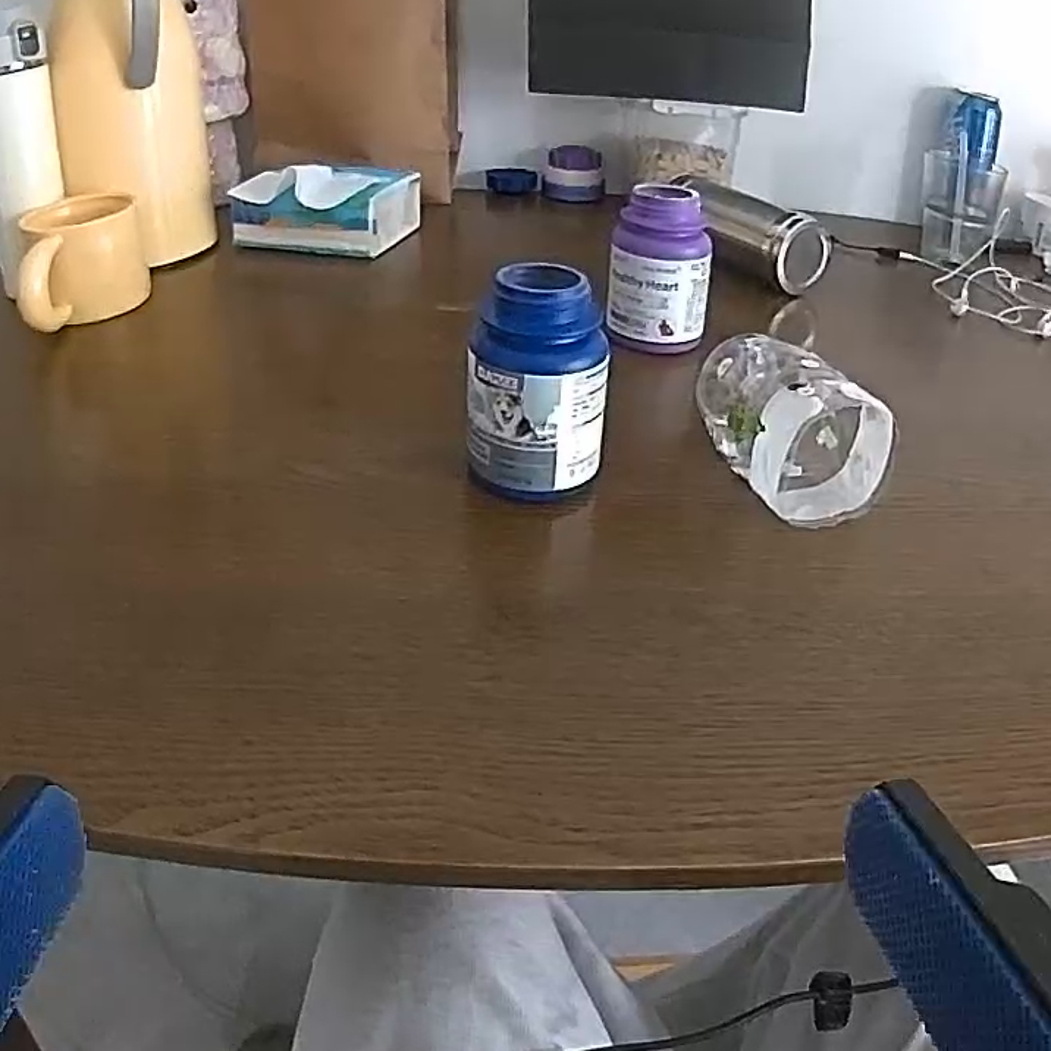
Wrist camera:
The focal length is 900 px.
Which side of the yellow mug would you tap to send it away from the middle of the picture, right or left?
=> right
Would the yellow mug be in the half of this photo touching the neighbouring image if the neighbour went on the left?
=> yes
